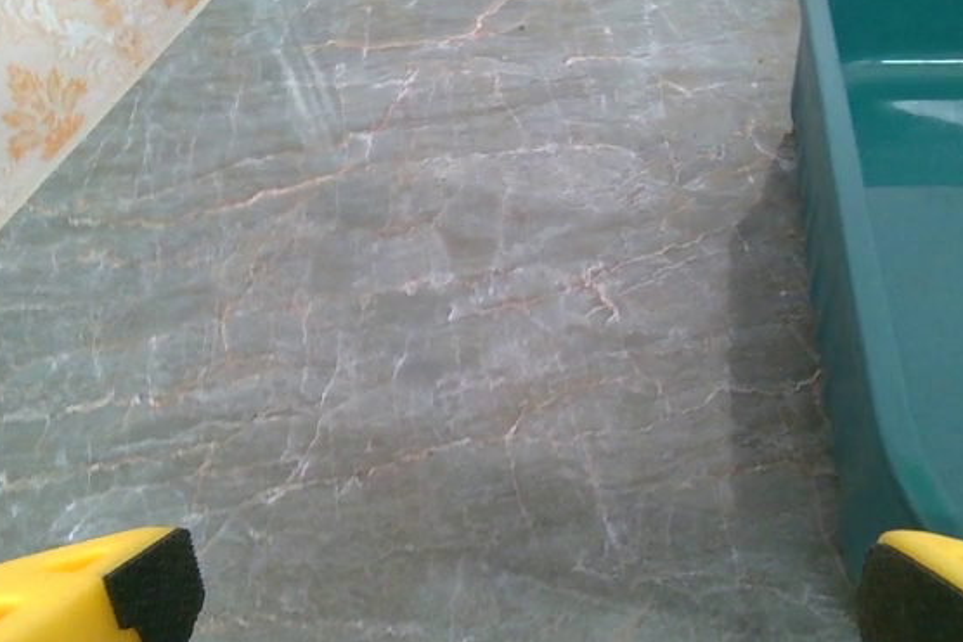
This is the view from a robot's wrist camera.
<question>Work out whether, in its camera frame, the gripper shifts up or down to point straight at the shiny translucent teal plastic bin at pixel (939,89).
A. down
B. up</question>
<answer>B</answer>
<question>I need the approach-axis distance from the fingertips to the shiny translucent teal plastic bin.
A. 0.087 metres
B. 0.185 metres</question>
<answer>B</answer>
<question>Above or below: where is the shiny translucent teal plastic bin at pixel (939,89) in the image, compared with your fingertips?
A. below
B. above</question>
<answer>B</answer>
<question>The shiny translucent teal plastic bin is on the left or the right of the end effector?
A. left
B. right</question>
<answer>B</answer>
